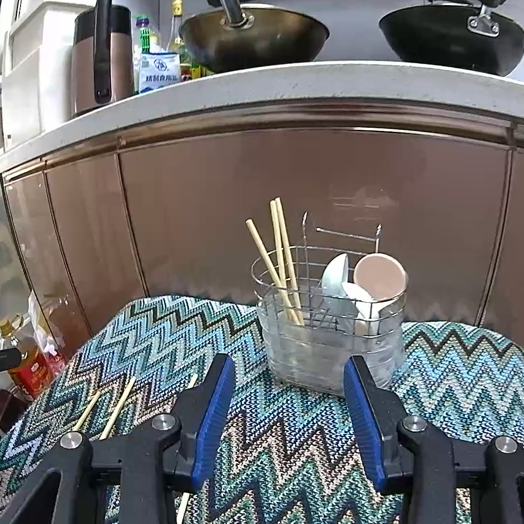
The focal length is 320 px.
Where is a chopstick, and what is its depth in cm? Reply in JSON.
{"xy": [251, 227], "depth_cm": 31.4}
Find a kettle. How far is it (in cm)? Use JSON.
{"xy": [103, 51], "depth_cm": 39.2}
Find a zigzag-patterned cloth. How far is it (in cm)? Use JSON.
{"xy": [288, 517], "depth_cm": 20.4}
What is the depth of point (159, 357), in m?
0.388
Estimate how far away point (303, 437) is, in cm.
27.8
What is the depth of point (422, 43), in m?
0.428
